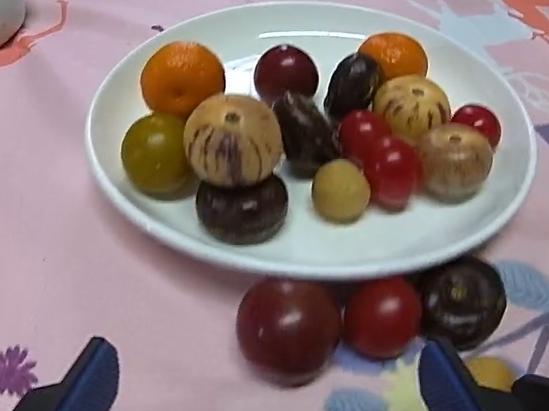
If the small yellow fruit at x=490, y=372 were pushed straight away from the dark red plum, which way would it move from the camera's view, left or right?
right
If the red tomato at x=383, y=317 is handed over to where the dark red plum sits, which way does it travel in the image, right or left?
left
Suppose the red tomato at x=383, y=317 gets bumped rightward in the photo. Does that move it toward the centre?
no
